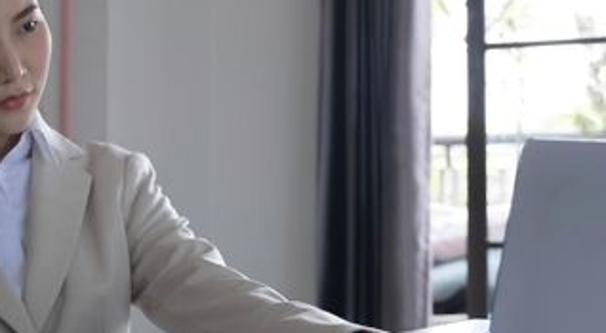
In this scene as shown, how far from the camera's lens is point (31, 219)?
1935 millimetres

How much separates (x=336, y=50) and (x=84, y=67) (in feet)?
2.35

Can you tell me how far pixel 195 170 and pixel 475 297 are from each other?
908mm

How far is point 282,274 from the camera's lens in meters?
4.40

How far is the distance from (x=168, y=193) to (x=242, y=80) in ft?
1.32

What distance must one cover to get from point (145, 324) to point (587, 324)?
324 centimetres

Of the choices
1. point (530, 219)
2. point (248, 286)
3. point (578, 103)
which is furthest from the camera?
point (578, 103)

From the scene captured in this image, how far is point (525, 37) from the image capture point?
430 cm

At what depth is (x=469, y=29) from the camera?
4.32 m

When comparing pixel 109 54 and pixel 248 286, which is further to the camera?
pixel 109 54

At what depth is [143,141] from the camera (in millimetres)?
4334

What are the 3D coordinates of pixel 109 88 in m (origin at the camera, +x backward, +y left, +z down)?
(-4.24, 0.54, -0.22)

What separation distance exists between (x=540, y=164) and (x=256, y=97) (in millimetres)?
3364

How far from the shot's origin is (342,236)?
4.23 meters

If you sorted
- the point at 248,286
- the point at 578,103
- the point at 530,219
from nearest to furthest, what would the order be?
the point at 530,219 < the point at 248,286 < the point at 578,103

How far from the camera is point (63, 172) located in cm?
199

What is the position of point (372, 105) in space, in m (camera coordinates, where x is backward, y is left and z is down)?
(-4.18, -0.19, -0.17)

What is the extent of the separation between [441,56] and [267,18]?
1.73ft

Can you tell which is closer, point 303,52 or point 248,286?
point 248,286

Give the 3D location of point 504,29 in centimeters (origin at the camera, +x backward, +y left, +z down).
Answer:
(-432, -58, -40)

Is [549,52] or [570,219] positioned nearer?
[570,219]

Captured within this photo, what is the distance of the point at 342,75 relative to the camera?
4246 millimetres

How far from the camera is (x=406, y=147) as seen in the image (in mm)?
4126
